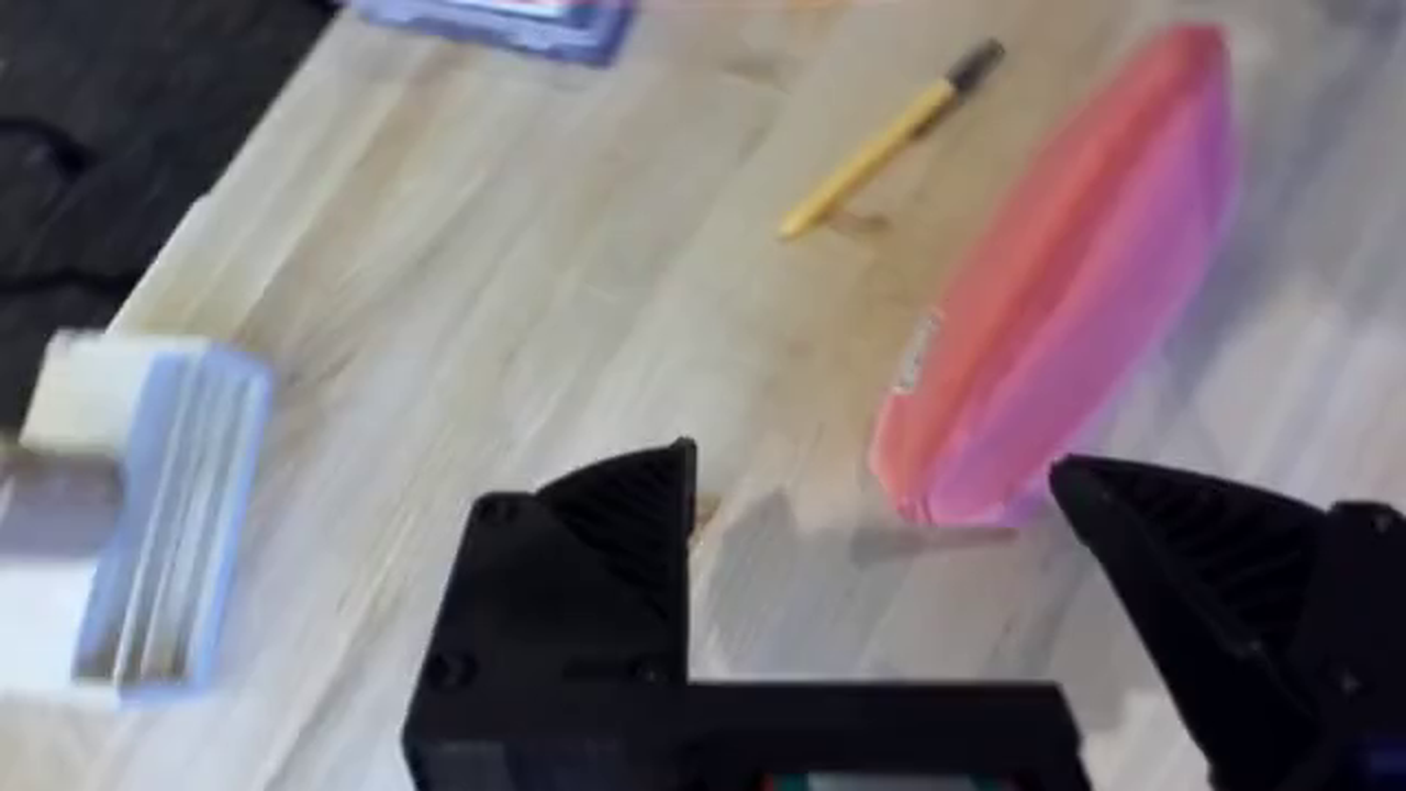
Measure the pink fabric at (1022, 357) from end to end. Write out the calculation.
Real size ≈ 21.2 cm
Edge pixels: (910, 517), (1226, 66)
Size in the image = √((1226 − 910)² + (517 − 66)²) = 551 px
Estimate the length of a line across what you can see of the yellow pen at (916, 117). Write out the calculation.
Real size ≈ 14.7 cm
Edge pixels: (781, 234), (1001, 45)
Size in the image = √((1001 − 781)² + (234 − 45)²) = 290 px
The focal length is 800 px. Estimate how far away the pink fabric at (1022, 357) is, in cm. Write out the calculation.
Distance = focal length × real size ÷ size in the image = 800 × 21.2 ÷ 551 = 30.8 cm
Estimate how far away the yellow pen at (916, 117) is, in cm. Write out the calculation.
Distance = focal length × real size ÷ size in the image = 800 × 14.7 ÷ 290 = 40.6 cm
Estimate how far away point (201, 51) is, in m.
1.82
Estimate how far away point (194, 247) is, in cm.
51.5
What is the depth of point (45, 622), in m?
0.41
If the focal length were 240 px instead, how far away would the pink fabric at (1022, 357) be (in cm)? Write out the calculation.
Distance = focal length × real size ÷ size in the image = 240 × 21.2 ÷ 551 = 9.2 cm
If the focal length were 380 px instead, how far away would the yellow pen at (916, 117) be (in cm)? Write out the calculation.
Distance = focal length × real size ÷ size in the image = 380 × 14.7 ÷ 290 = 19.3 cm
